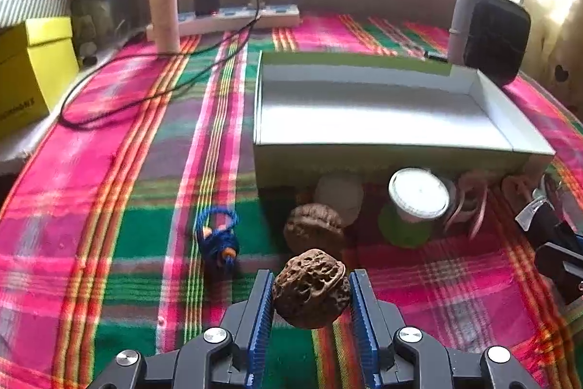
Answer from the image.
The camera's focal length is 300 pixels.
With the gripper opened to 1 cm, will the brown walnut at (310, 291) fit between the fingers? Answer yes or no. no
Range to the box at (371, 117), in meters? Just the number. 0.244
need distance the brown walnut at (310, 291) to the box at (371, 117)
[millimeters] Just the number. 182
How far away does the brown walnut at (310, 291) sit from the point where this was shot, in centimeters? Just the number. 10.4
